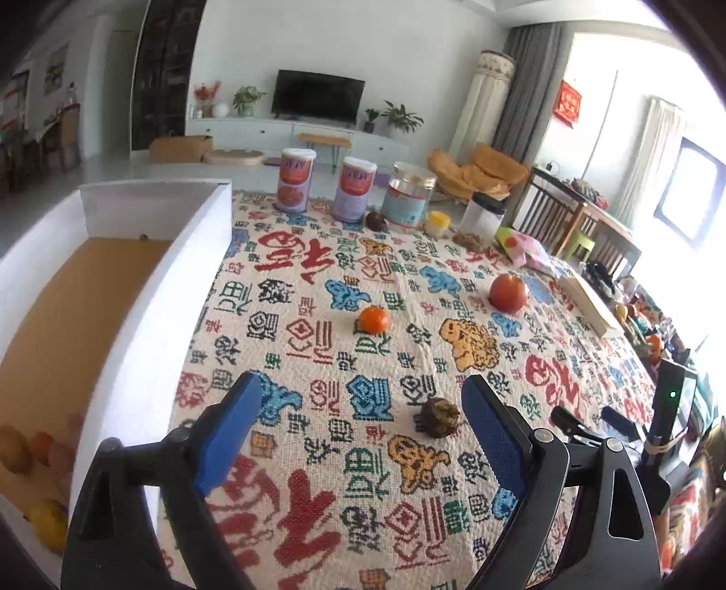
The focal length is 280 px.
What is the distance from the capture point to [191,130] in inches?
82.78

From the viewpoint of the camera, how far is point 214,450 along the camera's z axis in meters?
0.067

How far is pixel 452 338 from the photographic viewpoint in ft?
1.157

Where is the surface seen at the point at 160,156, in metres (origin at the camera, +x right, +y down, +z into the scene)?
(-1.942, -1.410, 1.958)

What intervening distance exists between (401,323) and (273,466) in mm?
230

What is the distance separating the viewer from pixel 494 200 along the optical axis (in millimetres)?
545

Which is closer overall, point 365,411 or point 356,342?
point 365,411

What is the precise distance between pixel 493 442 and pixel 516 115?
297.4 cm

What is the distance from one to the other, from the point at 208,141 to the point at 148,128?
940 millimetres

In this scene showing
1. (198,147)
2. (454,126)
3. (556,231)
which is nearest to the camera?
(556,231)

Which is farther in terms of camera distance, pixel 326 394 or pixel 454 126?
pixel 454 126

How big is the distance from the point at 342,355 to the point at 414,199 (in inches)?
13.61

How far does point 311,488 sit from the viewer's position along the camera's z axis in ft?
0.605

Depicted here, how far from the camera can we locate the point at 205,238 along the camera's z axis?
274mm

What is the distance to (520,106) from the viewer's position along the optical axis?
1.849m

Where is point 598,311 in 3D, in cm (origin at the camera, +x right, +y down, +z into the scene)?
(55.6, 2.4, 47.5)

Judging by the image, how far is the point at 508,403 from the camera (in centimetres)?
28.9
